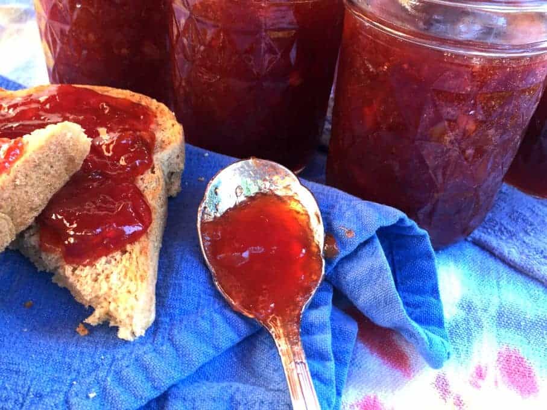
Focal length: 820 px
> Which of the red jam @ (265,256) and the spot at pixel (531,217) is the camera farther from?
the spot at pixel (531,217)
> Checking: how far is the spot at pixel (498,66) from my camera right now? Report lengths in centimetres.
roughly 25.3 centimetres
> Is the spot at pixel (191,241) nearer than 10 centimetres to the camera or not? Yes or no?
no
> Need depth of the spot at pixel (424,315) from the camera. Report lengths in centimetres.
roughly 26.8 centimetres
